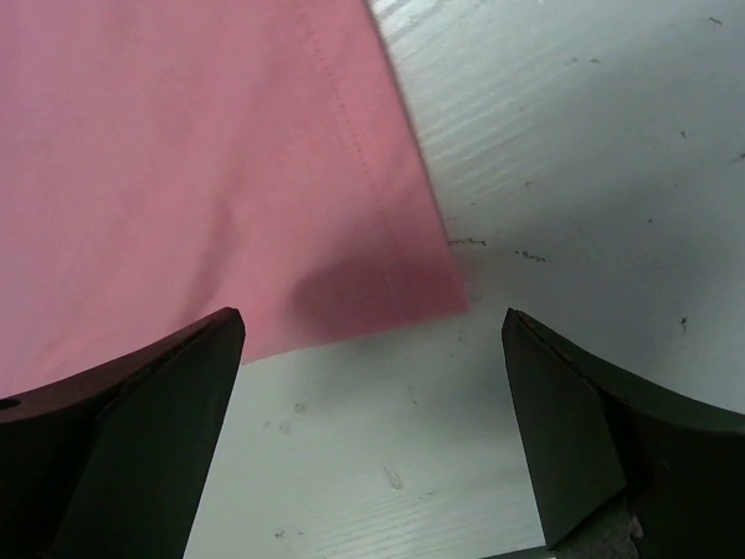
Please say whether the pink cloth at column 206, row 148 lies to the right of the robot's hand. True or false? False
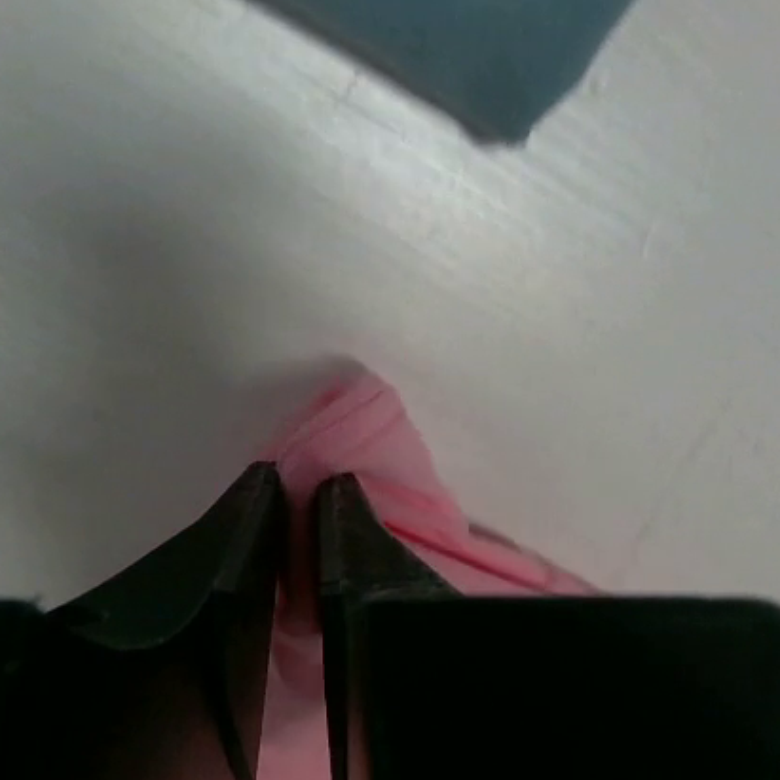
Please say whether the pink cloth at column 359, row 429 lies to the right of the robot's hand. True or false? True
